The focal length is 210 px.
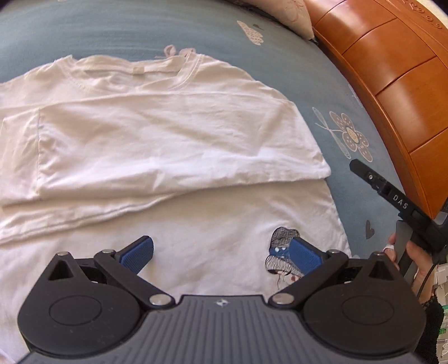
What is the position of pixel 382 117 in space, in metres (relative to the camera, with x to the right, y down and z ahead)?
(0.601, -0.268, 0.575)

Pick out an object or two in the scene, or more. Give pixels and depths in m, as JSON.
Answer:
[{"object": "white T-shirt", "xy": [168, 146], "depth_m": 0.191}, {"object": "bed sheet", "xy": [112, 31], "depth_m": 0.227}]

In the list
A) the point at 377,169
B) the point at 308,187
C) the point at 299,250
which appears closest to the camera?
the point at 299,250

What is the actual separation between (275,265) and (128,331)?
0.173 m

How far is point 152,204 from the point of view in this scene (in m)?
0.163

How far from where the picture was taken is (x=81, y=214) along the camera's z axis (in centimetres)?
13.3

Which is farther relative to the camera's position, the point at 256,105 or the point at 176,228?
the point at 256,105

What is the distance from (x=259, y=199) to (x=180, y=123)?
11.4cm

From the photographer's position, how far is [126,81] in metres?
0.202

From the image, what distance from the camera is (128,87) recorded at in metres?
0.200

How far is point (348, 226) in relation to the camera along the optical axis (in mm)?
277

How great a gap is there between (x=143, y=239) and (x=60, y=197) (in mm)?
80

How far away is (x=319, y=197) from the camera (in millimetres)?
259

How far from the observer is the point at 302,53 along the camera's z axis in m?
0.548

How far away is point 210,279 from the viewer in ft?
0.531

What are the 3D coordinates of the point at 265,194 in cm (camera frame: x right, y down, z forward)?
(4.7, 0.5, 21.9)

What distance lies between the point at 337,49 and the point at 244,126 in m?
0.877

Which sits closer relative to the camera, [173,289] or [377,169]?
[173,289]
